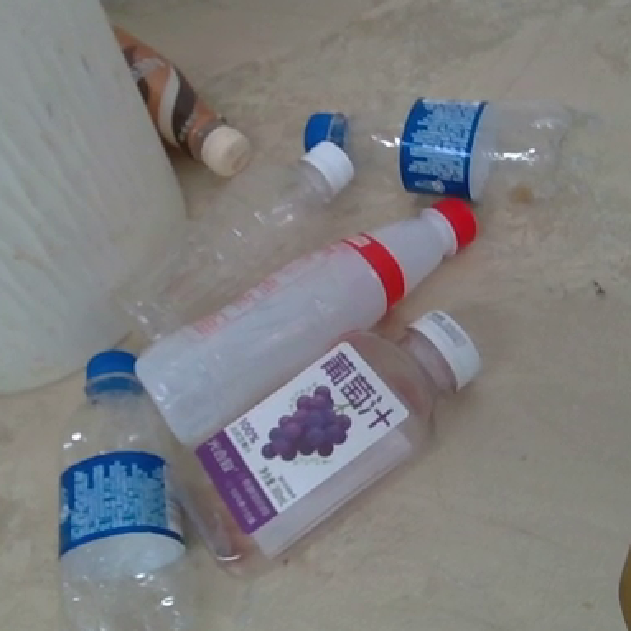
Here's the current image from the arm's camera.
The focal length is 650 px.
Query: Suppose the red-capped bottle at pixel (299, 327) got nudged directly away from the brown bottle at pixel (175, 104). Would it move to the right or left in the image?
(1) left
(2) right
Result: 2
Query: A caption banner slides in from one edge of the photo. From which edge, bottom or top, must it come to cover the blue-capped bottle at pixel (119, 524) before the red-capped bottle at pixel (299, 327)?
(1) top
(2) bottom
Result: 2
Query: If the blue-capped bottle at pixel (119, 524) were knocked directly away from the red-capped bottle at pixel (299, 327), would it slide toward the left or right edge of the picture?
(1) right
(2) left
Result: 2
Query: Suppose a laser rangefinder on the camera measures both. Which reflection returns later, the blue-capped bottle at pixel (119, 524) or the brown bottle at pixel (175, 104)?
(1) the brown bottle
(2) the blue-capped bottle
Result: 1
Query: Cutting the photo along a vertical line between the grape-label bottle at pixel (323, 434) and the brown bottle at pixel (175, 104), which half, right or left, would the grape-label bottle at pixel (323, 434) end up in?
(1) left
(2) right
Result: 2
